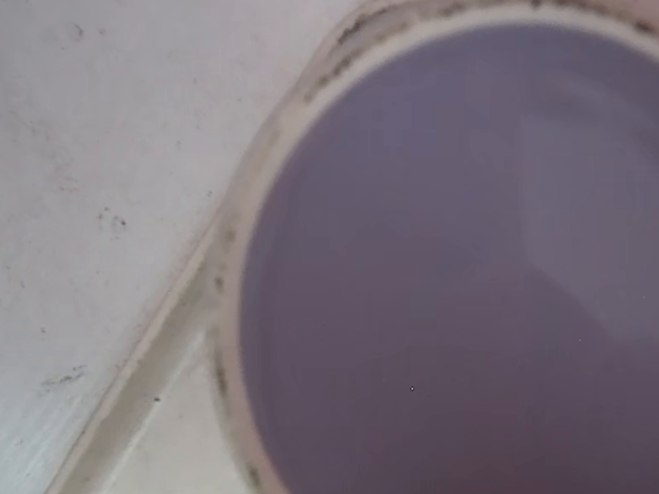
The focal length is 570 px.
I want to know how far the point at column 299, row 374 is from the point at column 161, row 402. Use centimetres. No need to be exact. ~11 centimetres
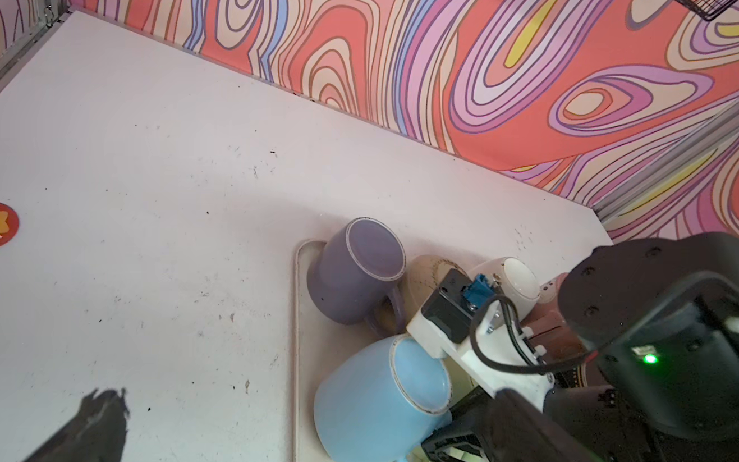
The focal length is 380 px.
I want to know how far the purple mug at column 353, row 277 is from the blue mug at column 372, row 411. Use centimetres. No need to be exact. ~12 centimetres
